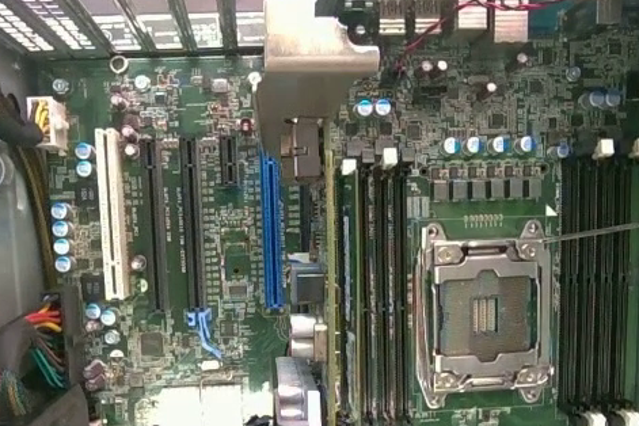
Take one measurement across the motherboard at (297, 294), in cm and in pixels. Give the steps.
Real span ≈ 30.2 cm
Edges: (85, 311), (636, 269)
Apparent span = √((636 − 85)² + (311 − 269)²) = 553 px
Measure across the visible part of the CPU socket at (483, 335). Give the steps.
Real span ≈ 8.3 cm
Edges: (481, 240), (485, 389)
Apparent span = √((485 − 481)² + (389 − 240)²) = 149 px
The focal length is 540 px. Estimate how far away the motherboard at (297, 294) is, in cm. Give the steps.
Distance from the camera = focal length × real span / apparent span = 540 × 30.2 / 553 = 29.5 cm
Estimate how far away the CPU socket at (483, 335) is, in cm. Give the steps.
Distance from the camera = focal length × real span / apparent span = 540 × 8.3 / 149 = 30.1 cm
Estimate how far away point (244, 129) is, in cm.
27.8
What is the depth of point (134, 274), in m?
0.28
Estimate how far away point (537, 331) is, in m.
0.29
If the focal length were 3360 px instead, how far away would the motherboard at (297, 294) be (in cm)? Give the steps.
Distance from the camera = focal length × real span / apparent span = 3360 × 30.2 / 553 = 183.5 cm
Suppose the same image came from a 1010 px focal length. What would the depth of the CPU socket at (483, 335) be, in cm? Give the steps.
Distance from the camera = focal length × real span / apparent span = 1010 × 8.3 / 149 = 56.3 cm
